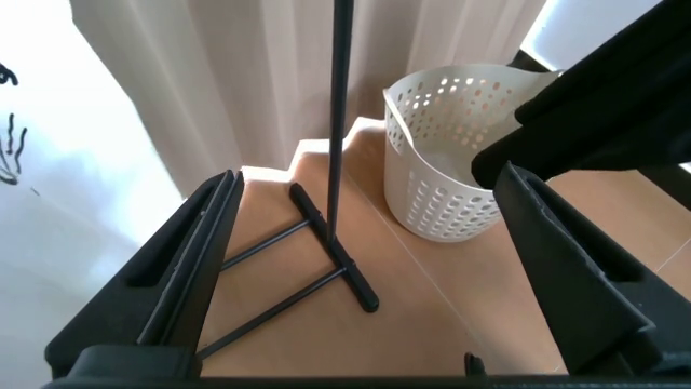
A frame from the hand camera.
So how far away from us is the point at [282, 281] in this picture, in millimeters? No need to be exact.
approx. 899 millimeters
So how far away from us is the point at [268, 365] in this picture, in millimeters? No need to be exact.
approx. 801 millimeters
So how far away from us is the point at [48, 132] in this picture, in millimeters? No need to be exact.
approx. 364 millimeters
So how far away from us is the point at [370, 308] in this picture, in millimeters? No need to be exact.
approx. 869 millimeters
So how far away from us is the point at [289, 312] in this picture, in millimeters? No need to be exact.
approx. 865 millimeters
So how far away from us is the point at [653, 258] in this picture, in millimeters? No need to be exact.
approx. 1032 millimeters
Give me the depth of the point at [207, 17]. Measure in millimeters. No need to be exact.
approx. 633 millimeters
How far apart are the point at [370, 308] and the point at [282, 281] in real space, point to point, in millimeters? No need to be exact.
approx. 232 millimeters
